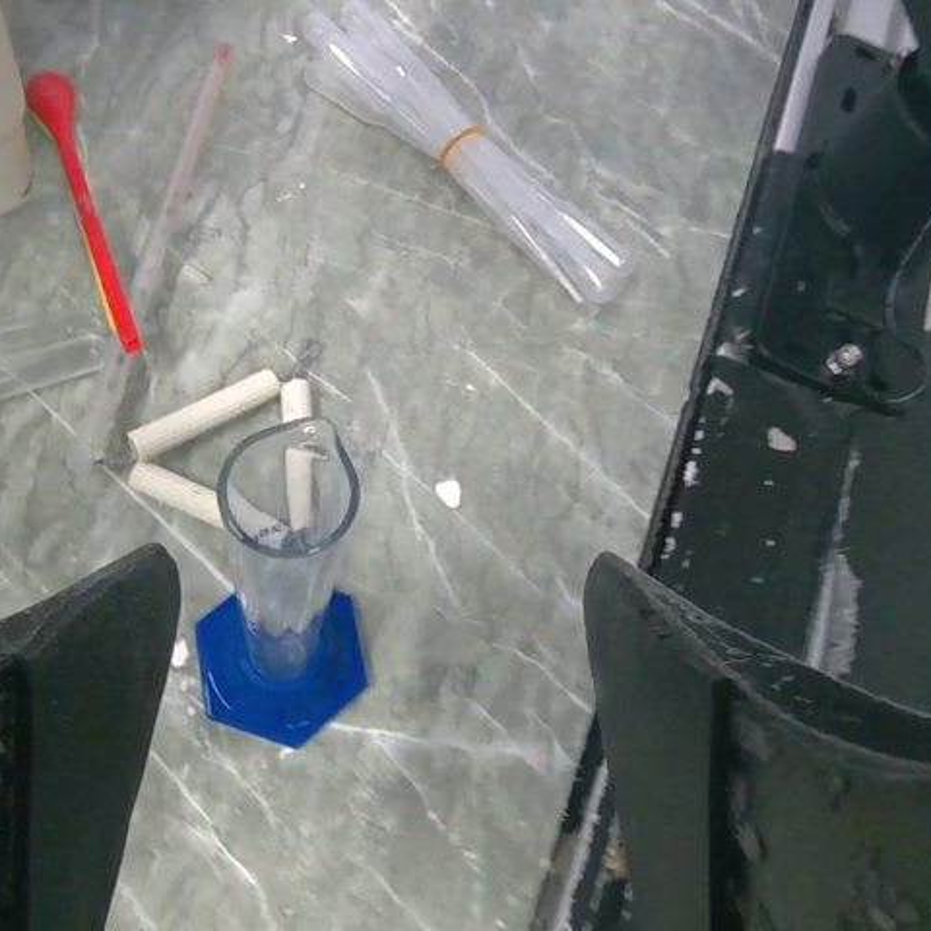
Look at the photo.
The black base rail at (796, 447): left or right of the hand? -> Right.
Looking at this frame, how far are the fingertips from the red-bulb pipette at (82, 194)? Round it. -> approx 23 cm
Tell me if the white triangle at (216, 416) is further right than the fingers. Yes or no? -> no
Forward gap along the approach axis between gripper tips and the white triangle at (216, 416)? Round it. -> I'd say 11 cm.
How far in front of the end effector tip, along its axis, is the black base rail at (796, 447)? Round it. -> 13 cm along the approach axis.
